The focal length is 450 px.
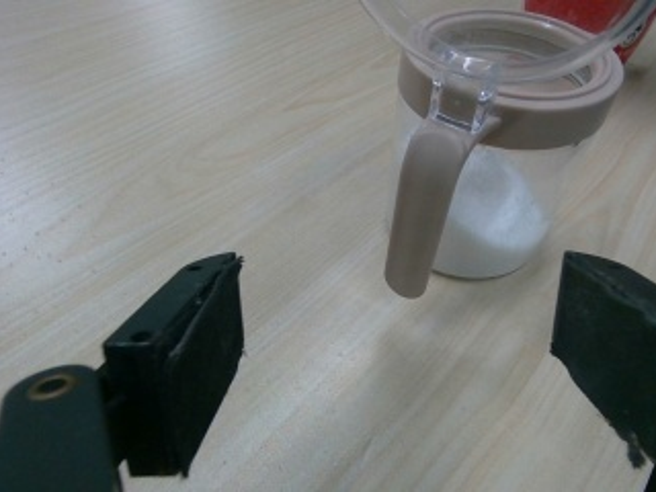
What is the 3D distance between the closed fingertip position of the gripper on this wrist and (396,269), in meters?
0.053

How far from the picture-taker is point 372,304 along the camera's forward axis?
0.200 m

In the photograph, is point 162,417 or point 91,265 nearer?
point 162,417

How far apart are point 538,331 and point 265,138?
19.3 centimetres

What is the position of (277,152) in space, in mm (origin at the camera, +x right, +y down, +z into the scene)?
(-30, -57, 273)

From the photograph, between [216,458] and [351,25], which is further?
[351,25]

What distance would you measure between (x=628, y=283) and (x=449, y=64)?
0.264 ft

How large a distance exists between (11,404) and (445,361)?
0.494ft

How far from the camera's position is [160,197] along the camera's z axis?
0.815ft

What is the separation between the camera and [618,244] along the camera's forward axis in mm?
218

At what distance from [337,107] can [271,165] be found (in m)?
0.073

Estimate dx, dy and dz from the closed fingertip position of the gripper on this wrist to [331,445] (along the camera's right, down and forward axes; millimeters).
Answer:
(-18, 65, 49)

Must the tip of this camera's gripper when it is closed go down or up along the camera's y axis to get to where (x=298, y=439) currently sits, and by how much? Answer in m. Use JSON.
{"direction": "down", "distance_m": 0.063}

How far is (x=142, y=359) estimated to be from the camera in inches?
2.64

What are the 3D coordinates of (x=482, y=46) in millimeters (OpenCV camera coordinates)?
(66, -85, 184)

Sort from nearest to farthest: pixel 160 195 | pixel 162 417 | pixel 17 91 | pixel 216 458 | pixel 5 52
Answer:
1. pixel 162 417
2. pixel 216 458
3. pixel 160 195
4. pixel 17 91
5. pixel 5 52

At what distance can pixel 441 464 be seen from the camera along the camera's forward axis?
15.5 cm

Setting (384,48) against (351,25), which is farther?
(351,25)

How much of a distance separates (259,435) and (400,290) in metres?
0.075

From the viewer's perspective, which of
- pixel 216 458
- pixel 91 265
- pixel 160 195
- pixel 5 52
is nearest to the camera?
pixel 216 458

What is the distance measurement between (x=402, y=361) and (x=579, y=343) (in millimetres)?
100

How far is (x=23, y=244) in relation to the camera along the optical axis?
22.6 centimetres

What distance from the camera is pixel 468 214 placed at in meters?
0.178

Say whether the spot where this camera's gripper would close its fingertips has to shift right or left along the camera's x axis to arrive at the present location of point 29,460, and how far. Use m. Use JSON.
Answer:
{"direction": "left", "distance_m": 0.053}

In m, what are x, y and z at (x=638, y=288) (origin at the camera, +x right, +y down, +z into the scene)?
(0.057, 0.008, 0.076)

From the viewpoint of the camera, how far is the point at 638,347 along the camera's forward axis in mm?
71

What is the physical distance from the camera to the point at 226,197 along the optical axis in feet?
0.813
